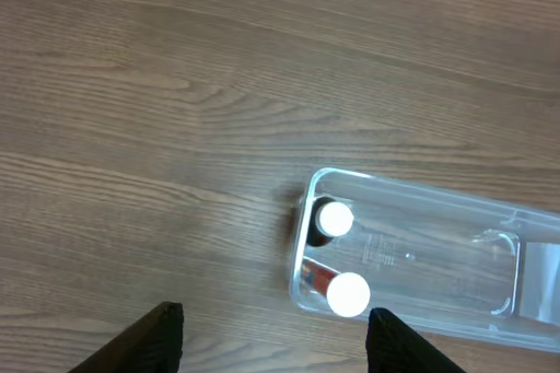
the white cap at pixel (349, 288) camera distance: 275 millimetres
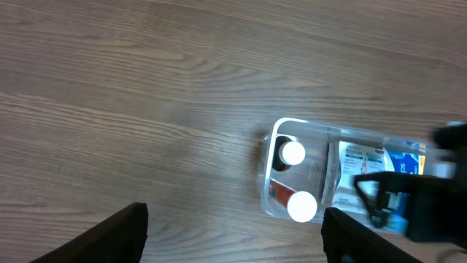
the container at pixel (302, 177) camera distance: 412 millimetres
